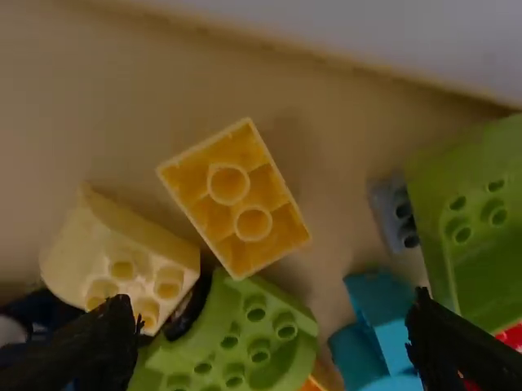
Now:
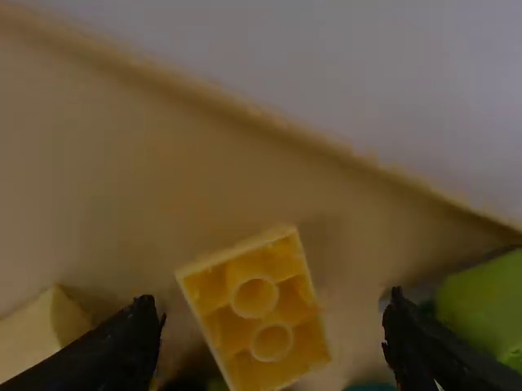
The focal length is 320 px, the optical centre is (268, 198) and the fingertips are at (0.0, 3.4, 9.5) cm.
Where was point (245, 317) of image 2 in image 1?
[223, 203]
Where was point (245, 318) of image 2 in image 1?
[223, 204]
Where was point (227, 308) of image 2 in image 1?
[209, 197]
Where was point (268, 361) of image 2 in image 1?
[252, 240]
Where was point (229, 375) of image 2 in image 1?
[221, 254]
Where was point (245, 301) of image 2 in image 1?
[223, 190]
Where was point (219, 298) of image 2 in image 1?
[200, 189]
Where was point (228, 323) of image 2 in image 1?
[214, 210]
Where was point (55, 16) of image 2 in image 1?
out of view
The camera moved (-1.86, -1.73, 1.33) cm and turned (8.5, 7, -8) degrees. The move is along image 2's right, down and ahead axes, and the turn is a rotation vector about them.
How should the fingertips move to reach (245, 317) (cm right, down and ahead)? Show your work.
Same point in image 1: (223, 203)
Lens distortion: small
Without the rotation = (223, 203) rotated by (-8.5, -7, 8) degrees = (178, 242)
Parallax in y = 242 - 317 = -75 px
Pixels from centre = 242 - 198 = 44 px
Depth = (focal length * move down - pixels from centre * move ahead) / parallax = (320 * (-1.73) - 44 * 1.33) / (-75) = (-553.6 - 58.52) / (-75) = -612.12 / (-75) = 8.2 cm
Right of the camera = (x - centre x) * depth / focal length = (245 - 268) * 8.2 / 320 = -0.6 cm
Down from the camera = (y - centre y) * depth / focal length = (317 - 198) * 8.2 / 320 = 3.0 cm
From the fingertips = (right, down, depth) - fingertips = (-0.6, 3.0, 8.2) - (0.0, 3.4, 9.5) = (-0.6, -0.4, -1.3) cm
Would the fingertips close on that exact spot? yes
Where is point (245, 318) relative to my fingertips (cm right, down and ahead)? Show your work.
Same point in image 1: (223, 204)
Lens distortion: small
Without the rotation = (223, 204) rotated by (-8.5, -7, 8) degrees = (178, 243)
Parallax in y = 243 - 318 = -75 px
Pixels from centre = 243 - 198 = 45 px
Depth = (focal length * move down - pixels from centre * move ahead) / parallax = (320 * (-1.73) - 45 * 1.33) / (-75) = (-553.6 - 59.85) / (-75) = -613.45 / (-75) = 8.2 cm
Right of the camera = (x - centre x) * depth / focal length = (245 - 268) * 8.2 / 320 = -0.6 cm
Down from the camera = (y - centre y) * depth / focal length = (318 - 198) * 8.2 / 320 = 3.1 cm
From the fingertips = (right, down, depth) - fingertips = (-0.6, 3.1, 8.2) - (0.0, 3.4, 9.5) = (-0.6, -0.3, -1.3) cm
Would the fingertips close on that exact spot? yes
